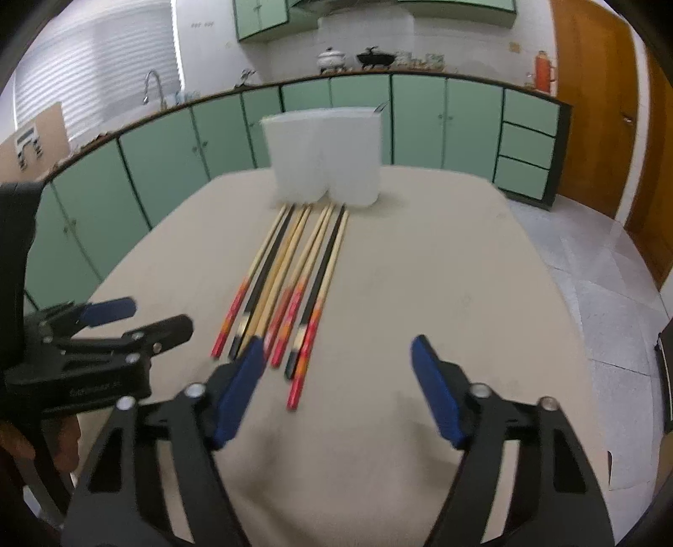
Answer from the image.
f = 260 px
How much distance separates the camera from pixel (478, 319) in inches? 7.0
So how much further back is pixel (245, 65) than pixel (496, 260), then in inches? 59.0
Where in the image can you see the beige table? (442, 274)
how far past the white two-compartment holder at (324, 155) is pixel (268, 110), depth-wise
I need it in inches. 54.3
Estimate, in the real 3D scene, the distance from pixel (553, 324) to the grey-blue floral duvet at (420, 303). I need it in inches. not in view
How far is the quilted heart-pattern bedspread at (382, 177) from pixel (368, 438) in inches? not in view
